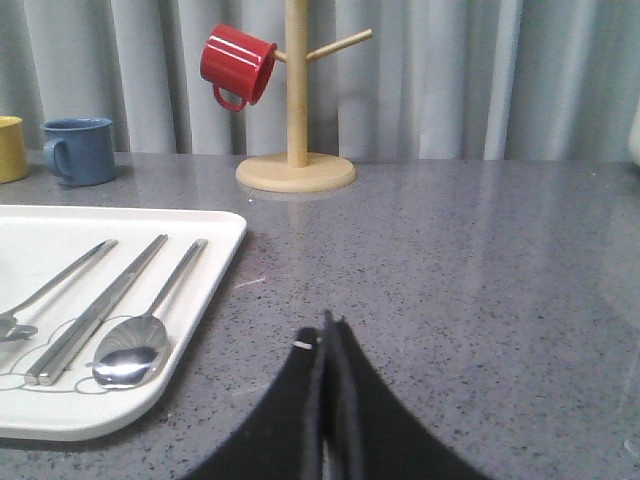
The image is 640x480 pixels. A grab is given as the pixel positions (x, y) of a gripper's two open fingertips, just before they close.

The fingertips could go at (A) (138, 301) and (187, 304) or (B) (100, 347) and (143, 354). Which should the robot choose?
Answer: A

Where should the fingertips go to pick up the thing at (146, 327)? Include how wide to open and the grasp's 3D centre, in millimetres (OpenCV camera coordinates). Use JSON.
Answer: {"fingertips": [[143, 298], [186, 299]], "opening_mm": 28, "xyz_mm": [-101, 47, 329]}

